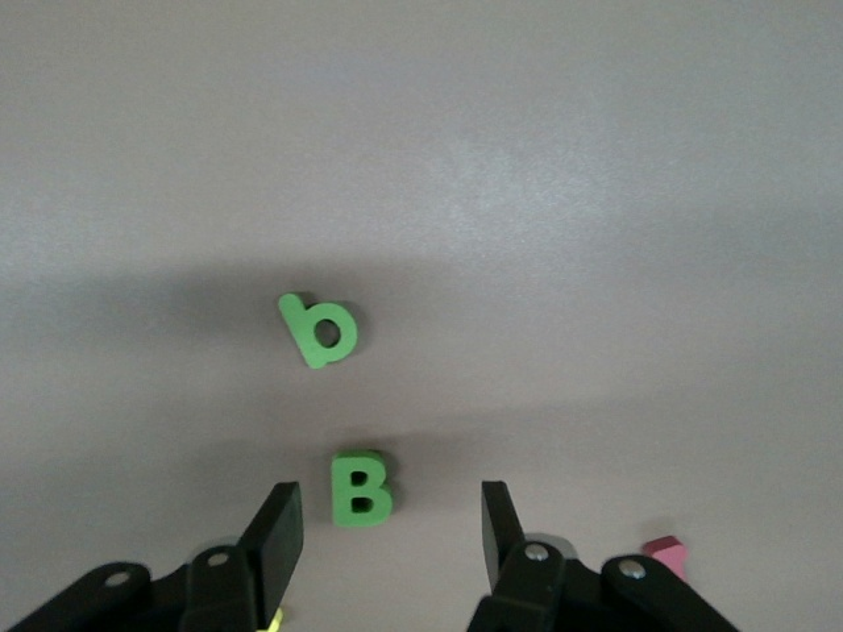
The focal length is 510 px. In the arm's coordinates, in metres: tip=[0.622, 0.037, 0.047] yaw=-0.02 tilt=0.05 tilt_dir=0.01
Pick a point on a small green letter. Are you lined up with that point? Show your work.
Small green letter: at (358, 470)
Where the gripper would land: (391, 443)
Error right in the picture: about -0.014 m
Error up in the picture: about -0.008 m
Picture right, in the arm's axes = (cos(yaw), sin(yaw)) = (cos(-0.02), sin(-0.02)) = (1.000, -0.020)
Picture up, in the arm's axes = (-sin(yaw), cos(yaw)) = (0.020, 1.000)
Move = error right * picture right + error up * picture up = -0.014 * (1.000, -0.020) + (-0.008) * (0.020, 1.000) = (-0.014, -0.008) m
Target = tip + move = (0.622, 0.037) + (-0.014, -0.008) = (0.608, 0.029) m
Distance to move = sqrt((-0.014)^2 + (-0.008)^2) = 0.016 m
Lined up (within 0.02 m)? 0.016 < 0.02, so yes
